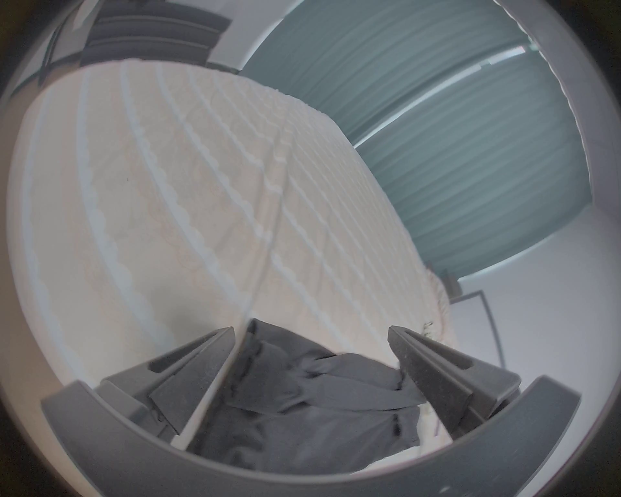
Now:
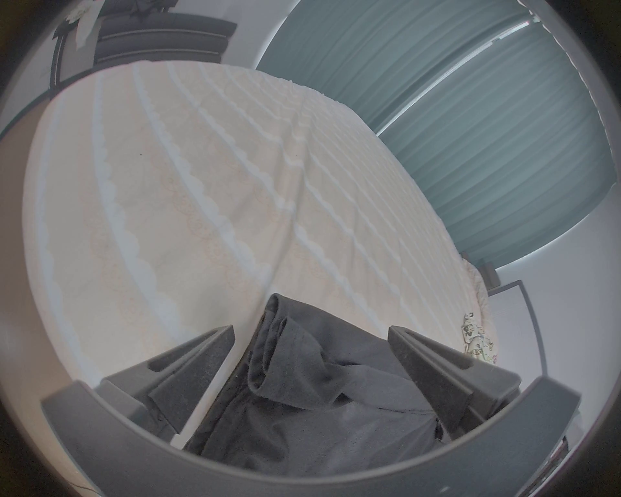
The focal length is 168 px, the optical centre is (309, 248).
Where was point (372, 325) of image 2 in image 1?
[335, 338]
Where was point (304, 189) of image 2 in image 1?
[281, 215]
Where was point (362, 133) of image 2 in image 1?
[340, 147]
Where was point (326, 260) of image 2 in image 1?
[297, 283]
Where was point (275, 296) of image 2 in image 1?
[253, 320]
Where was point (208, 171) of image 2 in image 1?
[193, 199]
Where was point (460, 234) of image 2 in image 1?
[426, 245]
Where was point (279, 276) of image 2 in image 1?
[257, 302]
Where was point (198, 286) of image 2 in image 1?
[190, 314]
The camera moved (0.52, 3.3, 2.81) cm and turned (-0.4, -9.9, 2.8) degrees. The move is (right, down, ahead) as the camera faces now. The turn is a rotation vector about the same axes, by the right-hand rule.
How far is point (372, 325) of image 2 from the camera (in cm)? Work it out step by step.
In image 1: (335, 338)
Lens distortion: too large to triangulate
Estimated depth: about 20.2 cm
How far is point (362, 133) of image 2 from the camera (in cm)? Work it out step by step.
In image 1: (340, 147)
Lens distortion: too large to triangulate
Estimated depth: about 70.2 cm
